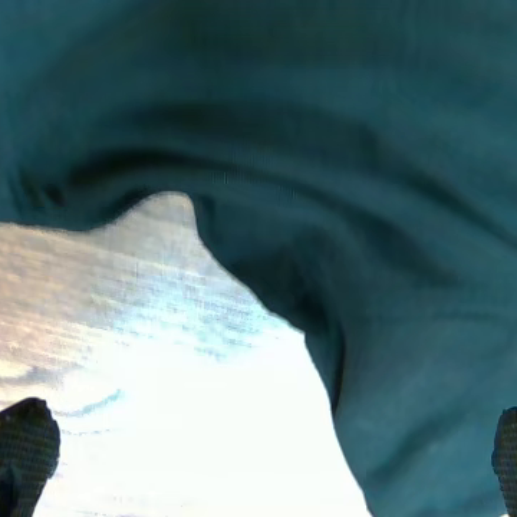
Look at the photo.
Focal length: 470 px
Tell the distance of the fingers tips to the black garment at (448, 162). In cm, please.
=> 12.3
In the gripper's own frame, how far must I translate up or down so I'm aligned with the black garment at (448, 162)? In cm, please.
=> up by 2.8
